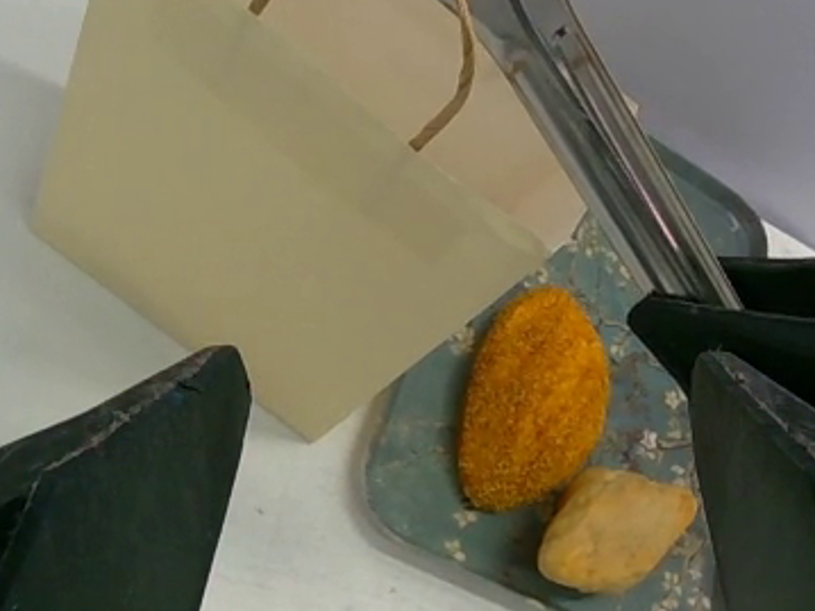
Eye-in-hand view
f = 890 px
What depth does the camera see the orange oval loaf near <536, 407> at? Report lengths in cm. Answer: I'd estimate 58.2 cm.
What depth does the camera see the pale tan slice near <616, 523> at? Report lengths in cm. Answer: I'd estimate 57.8 cm.
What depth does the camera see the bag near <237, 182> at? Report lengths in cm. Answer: I'd estimate 40.3 cm.
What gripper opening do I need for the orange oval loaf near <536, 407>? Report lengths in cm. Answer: 9.6 cm, roughly.
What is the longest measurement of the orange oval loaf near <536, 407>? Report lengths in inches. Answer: About 6.2 in.
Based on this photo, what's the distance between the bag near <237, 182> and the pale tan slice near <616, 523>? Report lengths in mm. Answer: Looks like 332 mm.
